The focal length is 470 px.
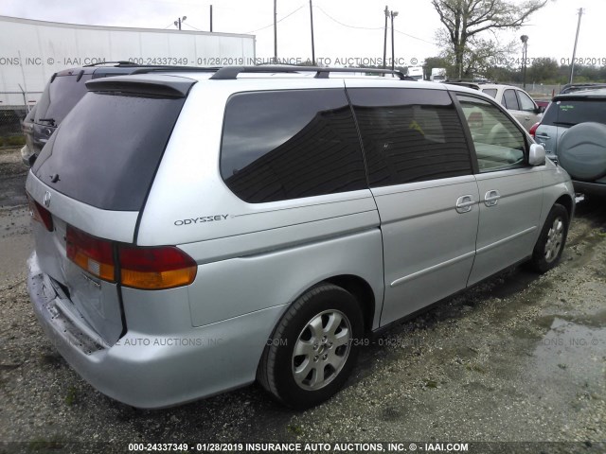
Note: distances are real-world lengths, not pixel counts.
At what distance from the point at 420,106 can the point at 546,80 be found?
182 feet

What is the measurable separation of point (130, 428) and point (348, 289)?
1369 mm

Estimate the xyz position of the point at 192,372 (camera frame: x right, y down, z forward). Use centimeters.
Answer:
(-48, 63, 205)

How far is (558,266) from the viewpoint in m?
4.76

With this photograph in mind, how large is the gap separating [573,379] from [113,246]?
109 inches

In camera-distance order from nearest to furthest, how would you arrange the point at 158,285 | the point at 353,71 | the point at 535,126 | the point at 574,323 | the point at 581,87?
the point at 158,285
the point at 353,71
the point at 574,323
the point at 535,126
the point at 581,87

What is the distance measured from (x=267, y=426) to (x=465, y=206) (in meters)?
1.88

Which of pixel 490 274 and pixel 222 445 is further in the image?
pixel 490 274

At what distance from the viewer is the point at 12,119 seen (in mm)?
15070

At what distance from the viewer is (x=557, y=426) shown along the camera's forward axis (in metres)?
2.50

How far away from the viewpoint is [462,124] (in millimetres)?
3350

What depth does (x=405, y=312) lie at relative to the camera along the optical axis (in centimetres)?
304

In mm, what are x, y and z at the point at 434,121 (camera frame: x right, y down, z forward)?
(880, -708, 3168)

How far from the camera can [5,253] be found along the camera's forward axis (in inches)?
194

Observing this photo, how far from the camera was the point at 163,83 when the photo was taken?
7.09ft

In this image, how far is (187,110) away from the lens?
207 cm

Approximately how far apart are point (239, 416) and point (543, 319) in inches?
99.2

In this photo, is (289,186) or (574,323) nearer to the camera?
(289,186)

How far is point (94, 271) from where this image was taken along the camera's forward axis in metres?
2.05

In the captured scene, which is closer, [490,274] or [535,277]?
[490,274]

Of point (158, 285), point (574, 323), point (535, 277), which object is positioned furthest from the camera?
point (535, 277)

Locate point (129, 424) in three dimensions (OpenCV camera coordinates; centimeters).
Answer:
(-91, 104, 248)

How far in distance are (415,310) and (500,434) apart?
35.2 inches
